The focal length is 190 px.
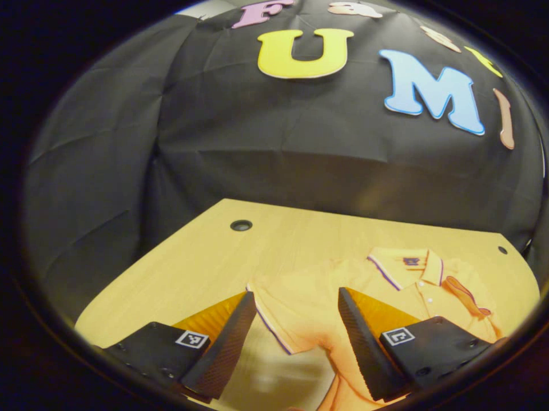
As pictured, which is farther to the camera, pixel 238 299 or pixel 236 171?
pixel 236 171

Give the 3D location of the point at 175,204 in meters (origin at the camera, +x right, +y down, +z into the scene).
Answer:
(-0.475, -0.007, 0.782)

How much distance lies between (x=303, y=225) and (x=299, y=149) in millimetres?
257

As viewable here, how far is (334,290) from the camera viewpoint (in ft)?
0.835

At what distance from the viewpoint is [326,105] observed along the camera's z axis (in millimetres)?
454

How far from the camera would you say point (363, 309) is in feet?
0.303

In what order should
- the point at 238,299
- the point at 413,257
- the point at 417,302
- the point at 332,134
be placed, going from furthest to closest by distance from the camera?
the point at 332,134 > the point at 413,257 > the point at 417,302 > the point at 238,299

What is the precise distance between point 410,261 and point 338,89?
56.0 cm

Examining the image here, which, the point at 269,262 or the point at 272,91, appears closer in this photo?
the point at 269,262

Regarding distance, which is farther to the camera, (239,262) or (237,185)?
(237,185)

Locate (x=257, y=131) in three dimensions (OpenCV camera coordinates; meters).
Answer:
(-0.062, -0.273, 0.545)

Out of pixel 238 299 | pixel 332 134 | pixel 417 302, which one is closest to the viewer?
pixel 238 299

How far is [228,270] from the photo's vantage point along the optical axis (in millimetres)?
305

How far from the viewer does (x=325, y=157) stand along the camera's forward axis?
19.81 inches

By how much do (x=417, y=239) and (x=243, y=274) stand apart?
45.1 centimetres

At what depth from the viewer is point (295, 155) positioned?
20.95 inches

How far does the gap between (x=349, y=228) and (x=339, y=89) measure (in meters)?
0.469

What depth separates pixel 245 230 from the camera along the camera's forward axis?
440mm

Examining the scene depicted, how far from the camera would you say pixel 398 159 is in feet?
1.409

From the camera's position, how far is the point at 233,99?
0.531 meters

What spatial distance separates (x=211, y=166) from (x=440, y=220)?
2.863 feet

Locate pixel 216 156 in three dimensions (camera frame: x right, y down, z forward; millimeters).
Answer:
(-213, -202, 618)

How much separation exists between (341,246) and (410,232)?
9.76 inches
